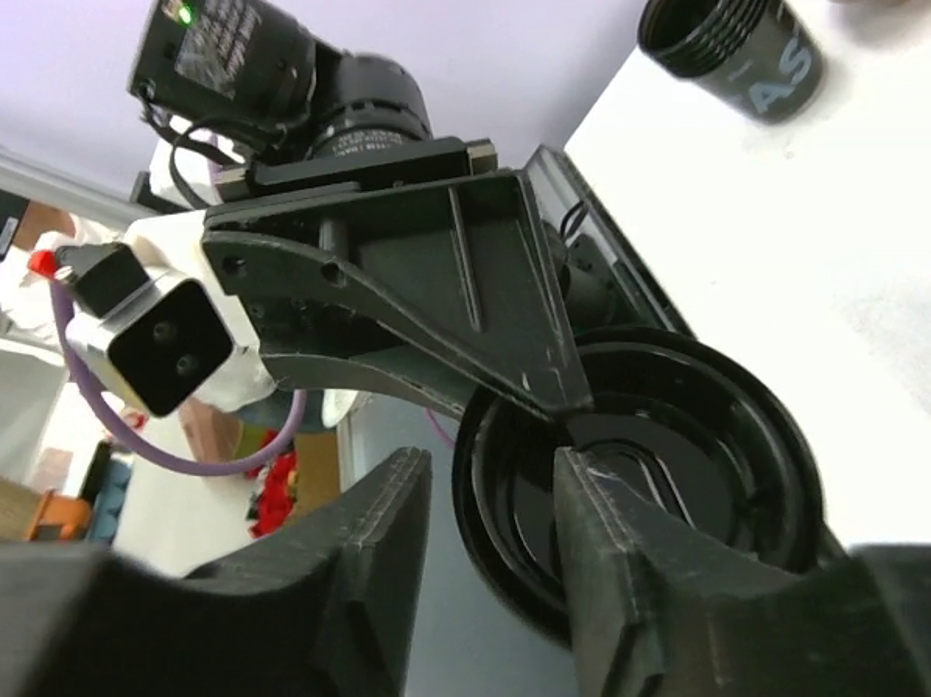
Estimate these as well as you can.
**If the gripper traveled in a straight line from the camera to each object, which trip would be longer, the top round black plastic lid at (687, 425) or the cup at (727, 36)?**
the cup

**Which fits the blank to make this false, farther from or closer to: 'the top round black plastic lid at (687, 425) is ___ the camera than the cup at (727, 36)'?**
farther from

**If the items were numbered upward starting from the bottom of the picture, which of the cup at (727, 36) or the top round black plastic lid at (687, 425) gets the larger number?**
the cup

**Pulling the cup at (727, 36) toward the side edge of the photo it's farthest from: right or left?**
left

